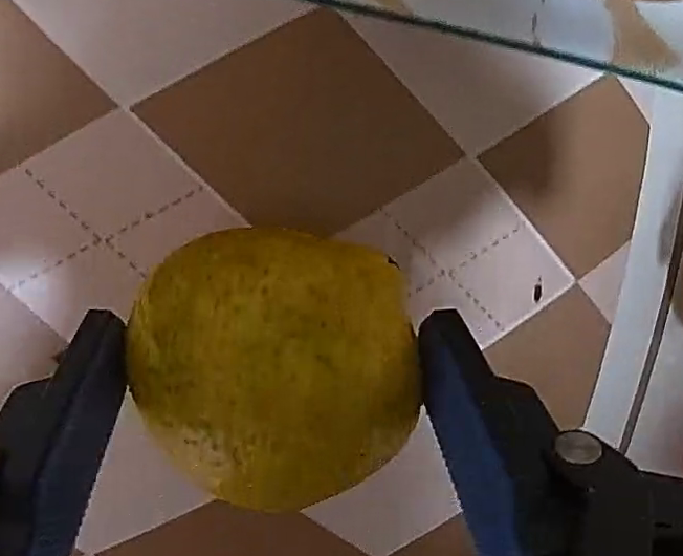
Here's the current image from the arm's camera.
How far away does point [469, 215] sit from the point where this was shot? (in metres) Looks like 0.159 m.
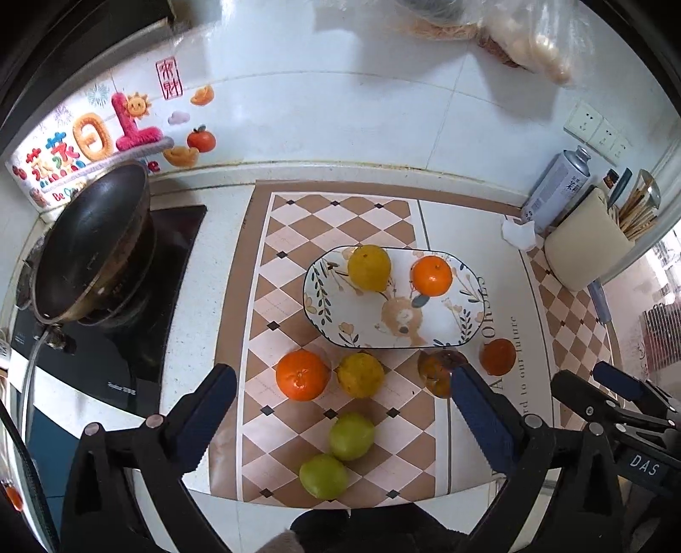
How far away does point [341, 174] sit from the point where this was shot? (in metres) Looks like 0.474 m.
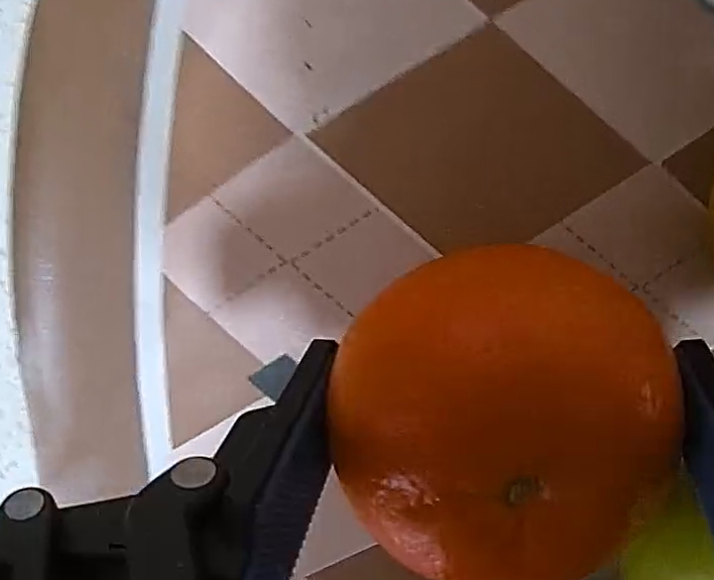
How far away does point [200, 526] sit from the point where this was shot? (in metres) Looks like 0.076 m.
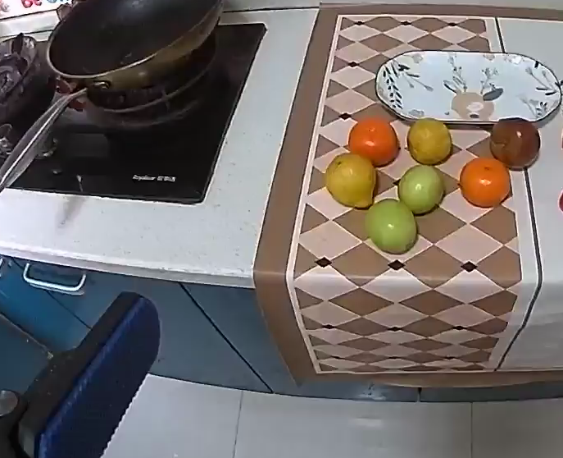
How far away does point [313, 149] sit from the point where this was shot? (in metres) Looks like 0.674 m.
